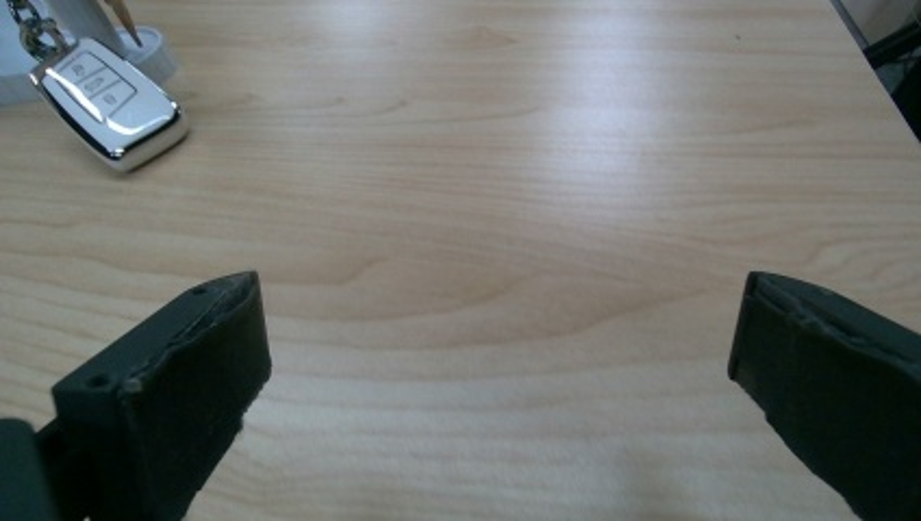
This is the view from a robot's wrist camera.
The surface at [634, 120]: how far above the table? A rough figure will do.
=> About 0 centimetres.
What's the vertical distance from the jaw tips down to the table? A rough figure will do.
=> About 4 centimetres.
